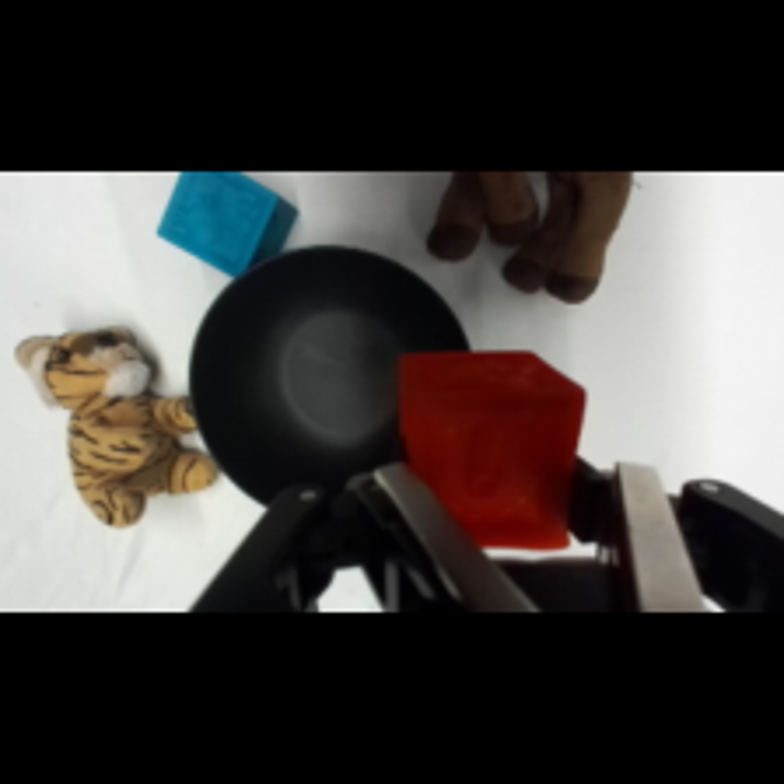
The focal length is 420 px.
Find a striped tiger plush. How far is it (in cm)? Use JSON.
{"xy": [127, 449], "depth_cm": 26.2}
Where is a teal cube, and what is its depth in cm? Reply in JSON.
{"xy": [229, 222], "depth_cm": 24.7}
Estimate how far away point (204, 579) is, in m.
0.36
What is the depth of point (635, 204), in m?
0.28
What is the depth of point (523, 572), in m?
0.09
